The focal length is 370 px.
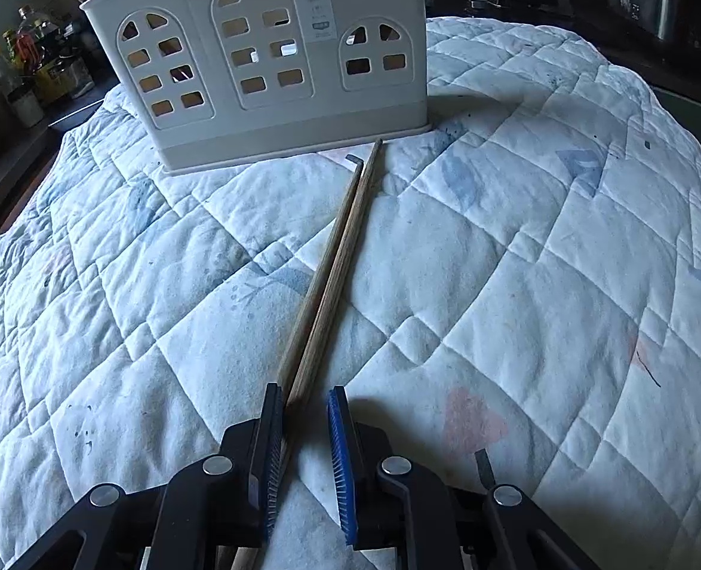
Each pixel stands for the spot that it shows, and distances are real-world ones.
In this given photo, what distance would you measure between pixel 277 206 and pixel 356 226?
0.049 m

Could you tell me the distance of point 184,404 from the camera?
133mm

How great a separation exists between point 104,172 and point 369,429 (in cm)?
30.9

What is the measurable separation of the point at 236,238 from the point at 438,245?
0.103 m

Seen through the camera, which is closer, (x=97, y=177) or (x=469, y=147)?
(x=469, y=147)

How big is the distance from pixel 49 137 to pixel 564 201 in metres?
0.838

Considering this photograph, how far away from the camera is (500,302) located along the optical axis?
14.8cm

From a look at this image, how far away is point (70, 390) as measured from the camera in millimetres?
139

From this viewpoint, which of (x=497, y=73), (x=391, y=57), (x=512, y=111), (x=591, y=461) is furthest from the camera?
(x=497, y=73)

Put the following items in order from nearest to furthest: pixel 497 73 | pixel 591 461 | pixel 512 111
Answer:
pixel 591 461 → pixel 512 111 → pixel 497 73

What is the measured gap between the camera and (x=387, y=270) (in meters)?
0.163

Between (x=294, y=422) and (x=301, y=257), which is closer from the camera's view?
(x=294, y=422)

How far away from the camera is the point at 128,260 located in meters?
0.186

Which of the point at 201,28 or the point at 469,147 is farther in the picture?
the point at 469,147

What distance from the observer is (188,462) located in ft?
0.388

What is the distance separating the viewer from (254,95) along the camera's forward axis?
0.630ft

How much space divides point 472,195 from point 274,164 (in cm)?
12.0

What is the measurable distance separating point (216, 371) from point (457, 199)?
0.479 feet

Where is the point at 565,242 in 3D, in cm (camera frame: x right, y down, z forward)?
(11.1, -2.3, 16.5)

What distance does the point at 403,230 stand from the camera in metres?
0.176

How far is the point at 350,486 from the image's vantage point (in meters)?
0.075

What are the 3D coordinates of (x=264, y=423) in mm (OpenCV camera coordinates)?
(-24, 39, 96)

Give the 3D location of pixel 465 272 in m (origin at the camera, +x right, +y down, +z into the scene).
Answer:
(0.051, -0.006, 0.159)
